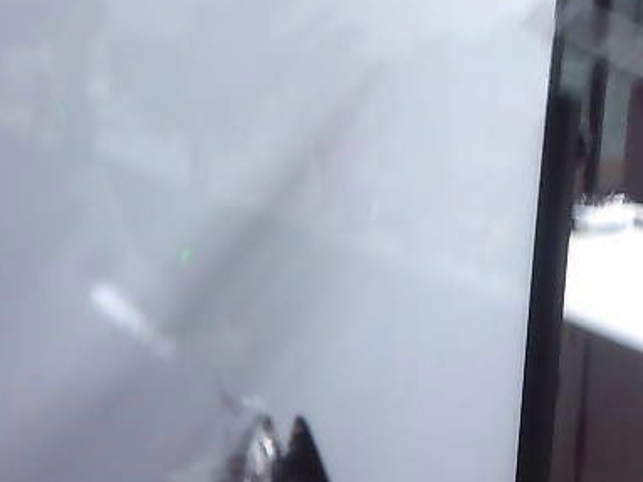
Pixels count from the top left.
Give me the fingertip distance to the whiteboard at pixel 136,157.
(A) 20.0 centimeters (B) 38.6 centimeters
(B) 38.6 centimeters
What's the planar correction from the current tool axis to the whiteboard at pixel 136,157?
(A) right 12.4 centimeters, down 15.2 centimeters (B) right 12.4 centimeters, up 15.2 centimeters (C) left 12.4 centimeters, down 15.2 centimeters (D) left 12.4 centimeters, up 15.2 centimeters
(C) left 12.4 centimeters, down 15.2 centimeters
